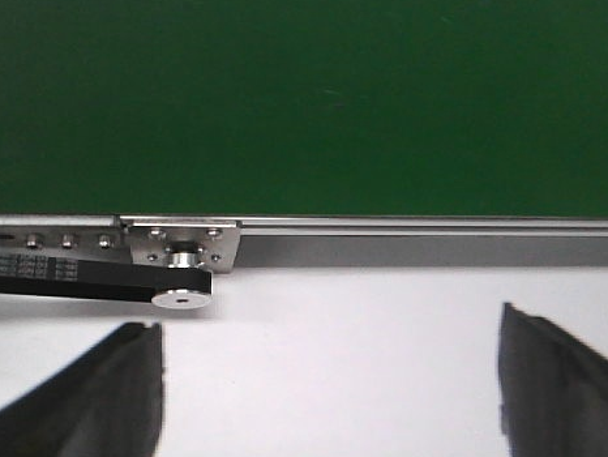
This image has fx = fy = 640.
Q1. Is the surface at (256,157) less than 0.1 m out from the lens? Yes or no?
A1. No.

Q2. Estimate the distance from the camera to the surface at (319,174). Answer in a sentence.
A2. The scene depth at the surface at (319,174) is 0.296 m.

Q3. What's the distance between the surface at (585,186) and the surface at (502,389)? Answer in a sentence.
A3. As the crow flies, the surface at (585,186) to the surface at (502,389) is 0.233 m.

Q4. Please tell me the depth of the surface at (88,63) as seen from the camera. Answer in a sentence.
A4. The range from the camera to the surface at (88,63) is 0.300 m.

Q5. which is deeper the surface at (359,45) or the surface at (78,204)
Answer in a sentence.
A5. Of the pair the surface at (359,45) and the surface at (78,204), the one farther out is the surface at (359,45).

